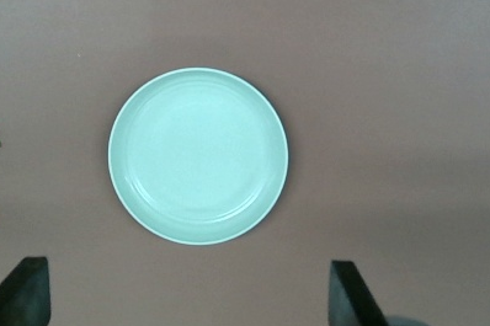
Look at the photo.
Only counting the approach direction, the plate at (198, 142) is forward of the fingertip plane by 377 millimetres.
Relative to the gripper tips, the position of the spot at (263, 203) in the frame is higher.
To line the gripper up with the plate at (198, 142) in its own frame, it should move 15 millimetres left and 34 millimetres down.
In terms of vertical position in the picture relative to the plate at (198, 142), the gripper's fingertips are further down.
